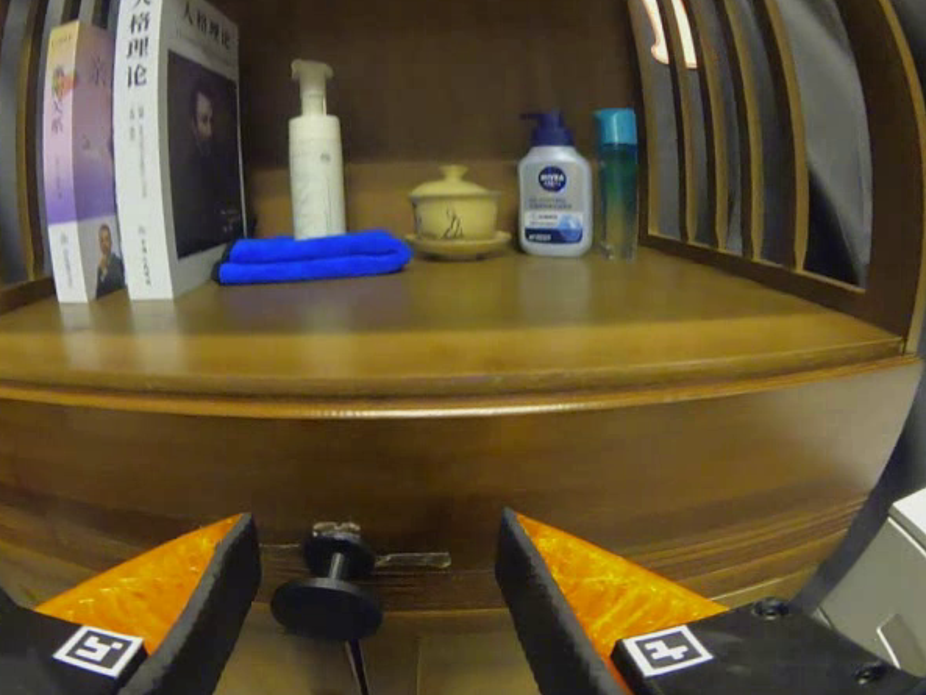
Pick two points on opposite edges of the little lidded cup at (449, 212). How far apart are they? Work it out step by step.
True span ≈ 6.7 cm
Edge pixels: (413, 214), (500, 210)
Span in the image = sqrt((500 - 413)^2 + (214 - 210)^2) = 87 px
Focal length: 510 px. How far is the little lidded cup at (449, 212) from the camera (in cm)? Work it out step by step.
Depth = focal length * true span / span in the image = 510 * 6.7 / 87 = 39.3 cm
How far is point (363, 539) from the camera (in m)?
0.163
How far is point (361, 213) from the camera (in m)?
0.490
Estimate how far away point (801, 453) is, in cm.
14.9
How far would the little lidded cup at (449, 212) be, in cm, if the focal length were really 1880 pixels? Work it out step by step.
Depth = focal length * true span / span in the image = 1880 * 6.7 / 87 = 144.8 cm
